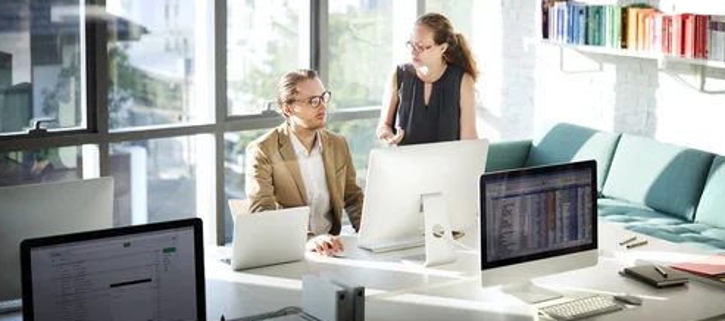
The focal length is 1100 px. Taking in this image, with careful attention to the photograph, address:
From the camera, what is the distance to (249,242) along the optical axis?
12.7 ft

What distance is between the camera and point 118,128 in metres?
6.33

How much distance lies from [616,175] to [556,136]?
0.58 m

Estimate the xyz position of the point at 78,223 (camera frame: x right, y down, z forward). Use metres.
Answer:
(-0.90, 0.20, 3.50)

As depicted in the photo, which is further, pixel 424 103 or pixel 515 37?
pixel 515 37

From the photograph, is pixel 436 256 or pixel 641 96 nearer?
pixel 436 256

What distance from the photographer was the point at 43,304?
2.86m

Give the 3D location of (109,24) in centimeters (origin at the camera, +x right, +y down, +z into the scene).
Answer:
(-142, -77, 620)

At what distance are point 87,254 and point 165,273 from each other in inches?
8.9

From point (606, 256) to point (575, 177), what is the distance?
0.62m

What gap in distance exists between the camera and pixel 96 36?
20.1 feet

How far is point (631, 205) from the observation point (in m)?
6.26

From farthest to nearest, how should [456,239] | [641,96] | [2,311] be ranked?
[641,96], [456,239], [2,311]

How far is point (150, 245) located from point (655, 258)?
210cm

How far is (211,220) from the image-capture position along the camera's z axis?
681cm

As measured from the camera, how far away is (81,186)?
11.5 ft

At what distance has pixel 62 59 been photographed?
6105 millimetres

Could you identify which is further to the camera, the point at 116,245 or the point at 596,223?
the point at 596,223

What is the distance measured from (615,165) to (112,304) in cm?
413

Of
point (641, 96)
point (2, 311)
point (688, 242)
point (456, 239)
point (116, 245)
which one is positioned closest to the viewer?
point (116, 245)

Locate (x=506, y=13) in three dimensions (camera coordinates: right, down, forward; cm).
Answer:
(99, -100, 753)

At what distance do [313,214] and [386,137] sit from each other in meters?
1.25

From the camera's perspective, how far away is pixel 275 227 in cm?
390
